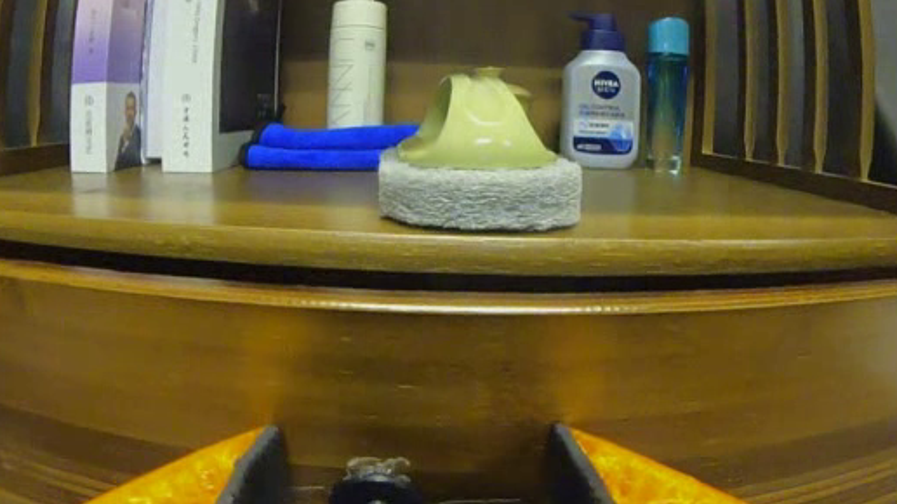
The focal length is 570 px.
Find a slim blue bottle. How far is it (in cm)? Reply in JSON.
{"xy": [666, 32], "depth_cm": 40.9}
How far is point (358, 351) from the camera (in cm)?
13.9
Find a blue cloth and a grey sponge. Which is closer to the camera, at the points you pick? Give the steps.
Blue cloth: pixel (357, 136), depth ≈ 36.1 cm
Grey sponge: pixel (426, 197), depth ≈ 18.9 cm
Comparison: 18.9 < 36.1
Closer: grey sponge
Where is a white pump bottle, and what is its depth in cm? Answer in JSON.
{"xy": [357, 14], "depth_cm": 40.1}
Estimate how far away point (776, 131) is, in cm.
36.2
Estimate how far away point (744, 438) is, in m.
0.145
